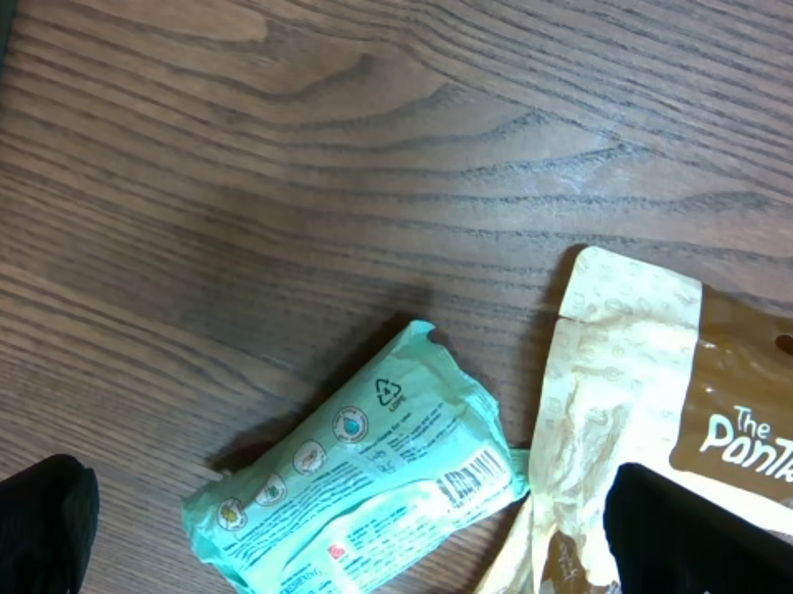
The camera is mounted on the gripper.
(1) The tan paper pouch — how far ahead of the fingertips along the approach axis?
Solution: 70 mm.
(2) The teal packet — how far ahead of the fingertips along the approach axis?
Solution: 75 mm.
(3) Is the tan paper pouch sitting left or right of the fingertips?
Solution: Right.
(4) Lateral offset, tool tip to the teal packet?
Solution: Right by 19 mm.
